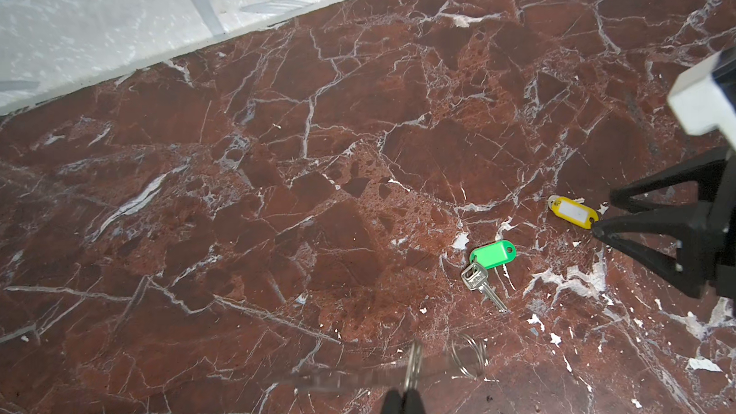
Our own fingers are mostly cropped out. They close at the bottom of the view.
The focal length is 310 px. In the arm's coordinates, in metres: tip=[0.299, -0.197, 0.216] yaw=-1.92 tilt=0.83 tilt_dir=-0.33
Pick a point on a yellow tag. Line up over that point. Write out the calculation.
Yellow tag: at (568, 209)
Where the gripper would land: (406, 376)
Gap right in the image ≈ 0.175 m
Gap up in the image ≈ 0.151 m
Image right, in the arm's axes = (cos(yaw), sin(yaw)) = (cos(-1.92), sin(-1.92)) = (-0.342, -0.940)
Image up, in the arm's axes = (-sin(yaw), cos(yaw)) = (0.940, -0.342)
Move = gap right * image right + gap up * image up = 0.175 * (-0.342, -0.940) + 0.151 * (0.940, -0.342) = (0.082, -0.216) m
Target = tip + move = (0.299, -0.197) + (0.082, -0.216) = (0.381, -0.413) m
Length of the move = sqrt(0.082^2 + (-0.216)^2) = 0.231 m
Lined up before moving (within 0.02 m)? 0.231 >= 0.02, so no
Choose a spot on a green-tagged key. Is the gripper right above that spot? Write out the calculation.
Green-tagged key: at (498, 253)
Where the gripper would land: (406, 376)
Gap right in the image ≈ 0.097 m
Gap up in the image ≈ 0.109 m
Image right, in the arm's axes = (cos(yaw), sin(yaw)) = (cos(-1.92), sin(-1.92)) = (-0.342, -0.940)
Image up, in the arm's axes = (-sin(yaw), cos(yaw)) = (0.940, -0.342)
Move = gap right * image right + gap up * image up = 0.097 * (-0.342, -0.940) + 0.109 * (0.940, -0.342) = (0.069, -0.128) m
Target = tip + move = (0.299, -0.197) + (0.069, -0.128) = (0.368, -0.325) m
Length of the move = sqrt(0.069^2 + (-0.128)^2) = 0.145 m
Lined up (within 0.02 m)? 0.145 >= 0.02, so no
